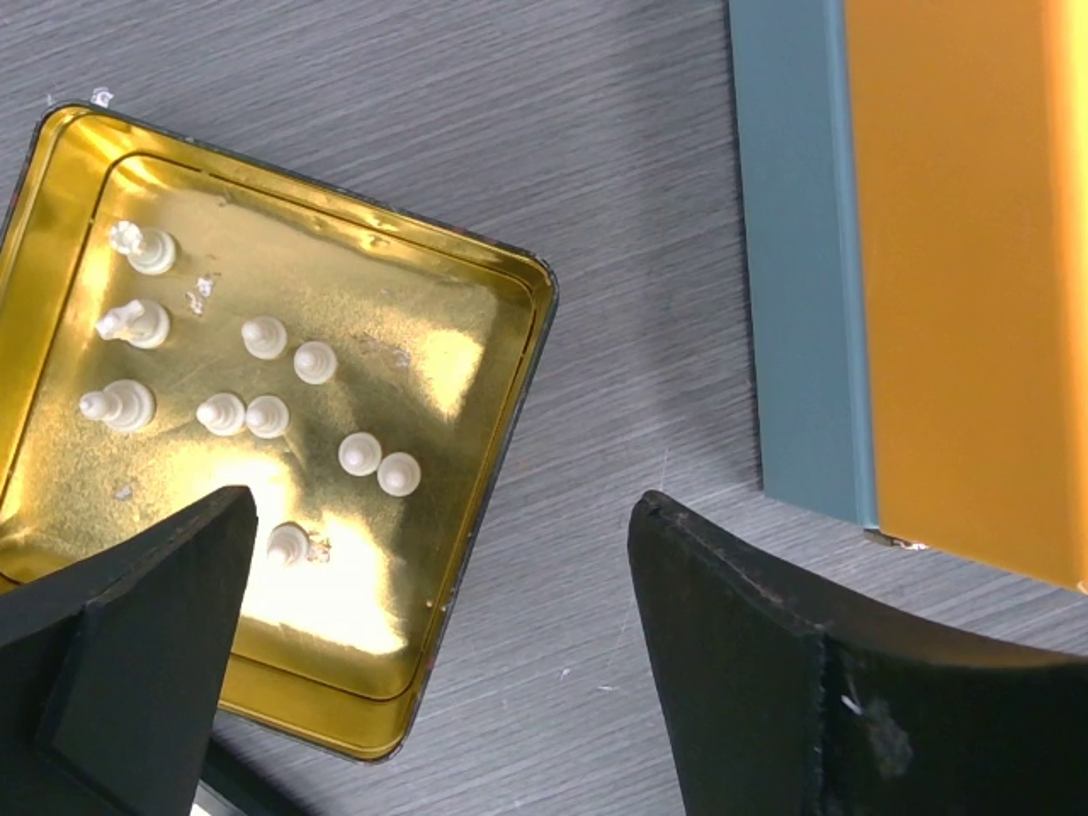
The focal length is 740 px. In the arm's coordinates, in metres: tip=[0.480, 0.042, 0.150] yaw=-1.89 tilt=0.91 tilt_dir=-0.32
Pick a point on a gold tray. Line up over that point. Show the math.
Gold tray: at (425, 301)
Where the gripper would land: (439, 478)
Error right in the picture ≈ -0.005 m
Error up in the picture ≈ 0.066 m
Picture right, in the arm's axes = (cos(yaw), sin(yaw)) = (cos(-1.89), sin(-1.89)) = (-0.314, -0.949)
Picture up, in the arm's axes = (-sin(yaw), cos(yaw)) = (0.949, -0.314)
Move = error right × picture right + error up × picture up = -0.005 × (-0.314, -0.949) + 0.066 × (0.949, -0.314) = (0.064, -0.016) m
Goal = tip + move = (0.480, 0.042) + (0.064, -0.016) = (0.544, 0.026) m
Distance to move = √(0.064² + (-0.016)²) = 0.066 m
Already lined up (within 0.02 m)? 0.066 ≥ 0.02, so no
